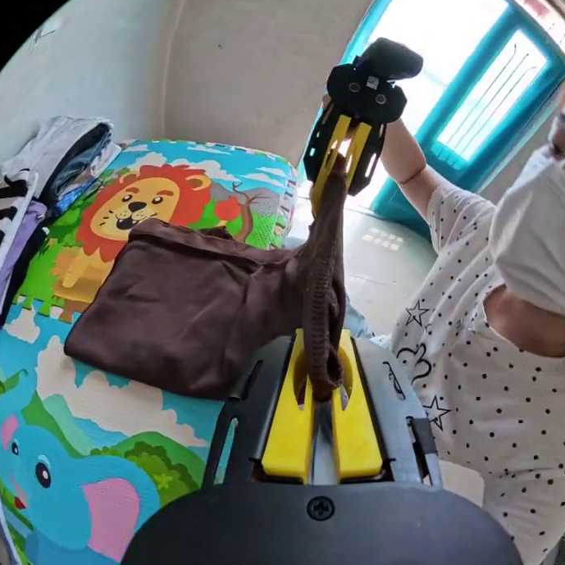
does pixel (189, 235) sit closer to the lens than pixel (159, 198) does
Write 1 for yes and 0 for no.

1

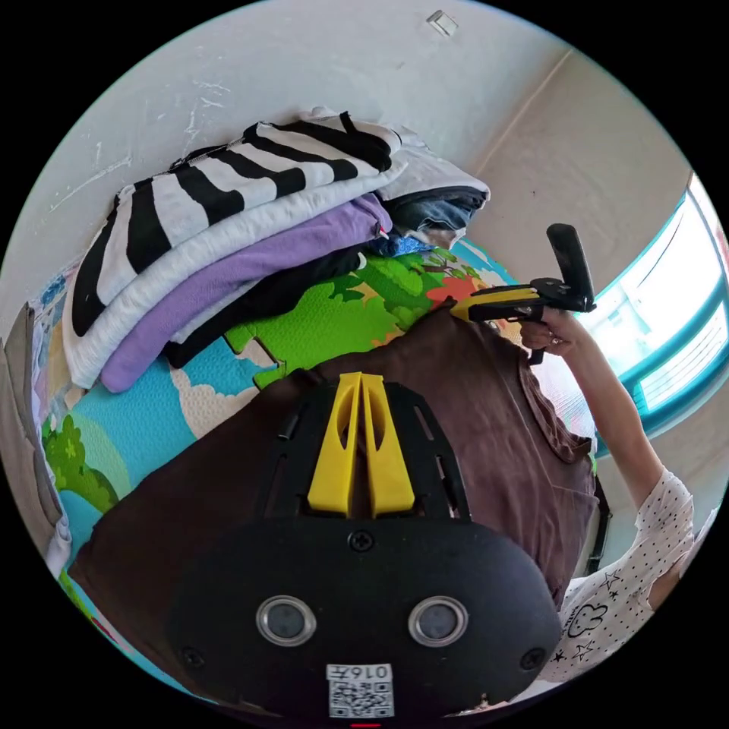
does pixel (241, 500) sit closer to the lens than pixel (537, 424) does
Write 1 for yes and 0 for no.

1

